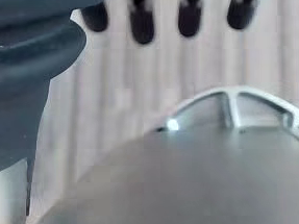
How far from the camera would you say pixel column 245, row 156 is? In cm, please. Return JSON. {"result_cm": 11.5}
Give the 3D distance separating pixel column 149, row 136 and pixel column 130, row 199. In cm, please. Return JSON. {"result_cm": 5.1}
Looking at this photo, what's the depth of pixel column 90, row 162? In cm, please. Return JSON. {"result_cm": 72.9}
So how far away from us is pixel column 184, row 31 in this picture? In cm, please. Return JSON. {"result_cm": 17.2}
